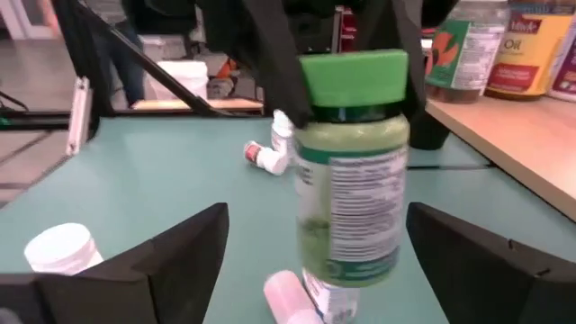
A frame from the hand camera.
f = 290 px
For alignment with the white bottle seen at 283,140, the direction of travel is left.
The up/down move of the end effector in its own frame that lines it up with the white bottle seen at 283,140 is 2.8 inches down.
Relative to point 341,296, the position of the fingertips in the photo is higher.
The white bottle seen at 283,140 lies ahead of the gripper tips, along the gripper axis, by 13.4 inches.
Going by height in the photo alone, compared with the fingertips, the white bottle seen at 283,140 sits higher.
